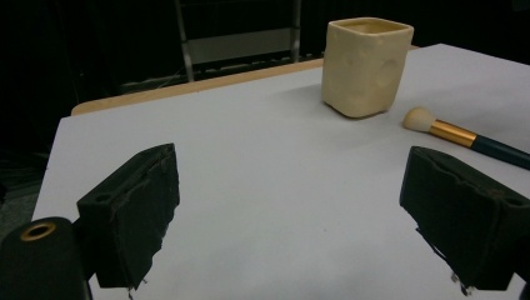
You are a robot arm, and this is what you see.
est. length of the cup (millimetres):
143
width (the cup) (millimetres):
100
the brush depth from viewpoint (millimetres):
310
